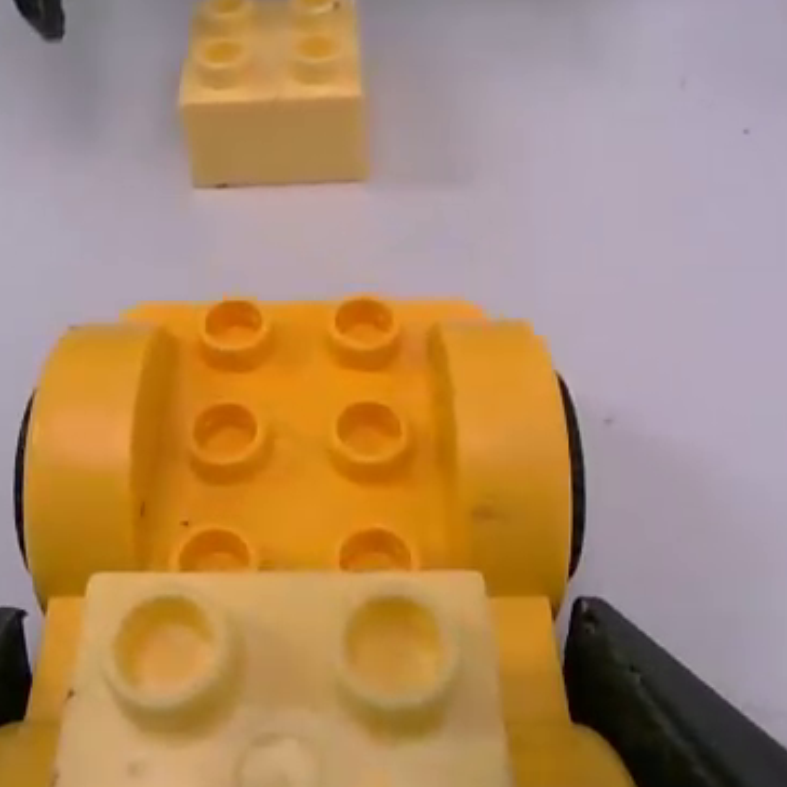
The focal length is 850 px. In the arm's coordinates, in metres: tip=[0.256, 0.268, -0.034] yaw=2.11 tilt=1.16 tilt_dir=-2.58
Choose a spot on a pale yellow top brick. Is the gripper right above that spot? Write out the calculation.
Pale yellow top brick: at (279, 757)
Where the gripper would land: (300, 656)
Gap right in the picture ≈ 0.000 m
Gap up in the picture ≈ -0.019 m
Picture right, in the arm's axes = (cos(yaw), sin(yaw)) = (cos(2.11), sin(2.11)) = (-0.513, 0.858)
Picture up, in the arm's axes = (-sin(yaw), cos(yaw)) = (-0.858, -0.513)
Move = gap right × picture right + gap up × picture up = 0.000 × (-0.513, 0.858) + (-0.019) × (-0.858, -0.513) = (0.016, 0.010) m
New position = tip + move = (0.256, 0.268) + (0.016, 0.010) = (0.272, 0.278) m
Length of the move = √(0.016² + 0.010²) = 0.019 m
Lined up (within 0.02 m)? 0.019 < 0.02, so yes
